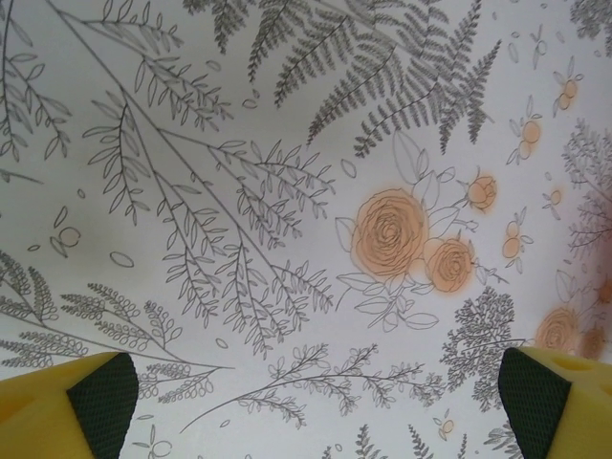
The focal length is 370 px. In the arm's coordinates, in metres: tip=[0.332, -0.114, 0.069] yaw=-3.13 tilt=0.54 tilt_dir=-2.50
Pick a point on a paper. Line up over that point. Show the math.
Paper: pixel (313, 206)
Where the gripper would land: (252, 302)
Error right in the image ≈ 0.026 m
Error up in the image ≈ 0.036 m
Image right, in the arm's axes = (cos(yaw), sin(yaw)) = (cos(-3.13), sin(-3.13)) = (-1.000, -0.012)
Image up, in the arm's axes = (-sin(yaw), cos(yaw)) = (0.012, -1.000)
Move = error right · image right + error up · image up = 0.026 · (-1.000, -0.012) + 0.036 · (0.012, -1.000) = (-0.026, -0.036) m
Goal = tip + move = (0.332, -0.114) + (-0.026, -0.036) = (0.306, -0.150) m
Length of the move = √((-0.026)² + (-0.036)²) = 0.044 m
Already lined up (within 0.02 m)? 0.044 ≥ 0.02, so no
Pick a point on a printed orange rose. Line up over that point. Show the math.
Printed orange rose: pixel (392, 229)
Where the gripper would land: (252, 302)
Error right in the image ≈ 0.065 m
Error up in the image ≈ 0.023 m
Image right, in the arm's axes = (cos(yaw), sin(yaw)) = (cos(-3.13), sin(-3.13)) = (-1.000, -0.012)
Image up, in the arm's axes = (-sin(yaw), cos(yaw)) = (0.012, -1.000)
Move = error right · image right + error up · image up = 0.065 · (-1.000, -0.012) + 0.023 · (0.012, -1.000) = (-0.065, -0.024) m
Goal = tip + move = (0.332, -0.114) + (-0.065, -0.024) = (0.267, -0.138) m
Length of the move = √((-0.065)² + (-0.024)²) = 0.069 m
Already lined up (within 0.02 m)? 0.069 ≥ 0.02, so no
